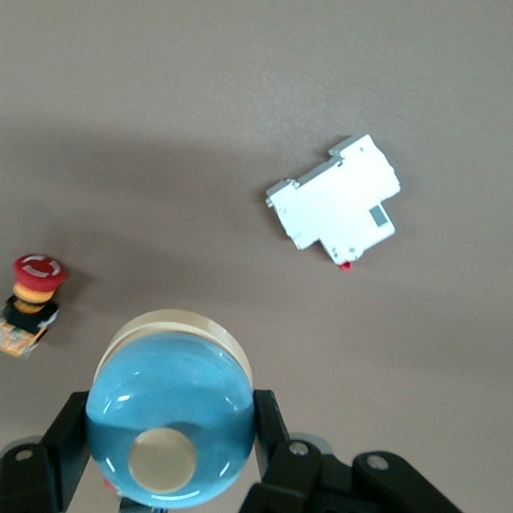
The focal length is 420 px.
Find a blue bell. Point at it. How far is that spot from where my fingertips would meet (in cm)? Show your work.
Where the fingertips would meet: pixel (171, 408), depth ≈ 16.4 cm
Blue bell: pixel (172, 422), depth ≈ 12.5 cm
Ahead = object depth - fingertip depth = 12.5 - 16.4 = -3.9 cm
Right of the fingertips ≈ 0.3 cm
Down from the fingertips ≈ -1.0 cm
Total distance = √(ahead² + right² + down²) = √((-3.9)² + 0.3² + (-1.0)²) = 4.0 cm
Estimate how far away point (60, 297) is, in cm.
34.3
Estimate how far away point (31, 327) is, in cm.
32.2
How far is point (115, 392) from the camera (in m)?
0.130
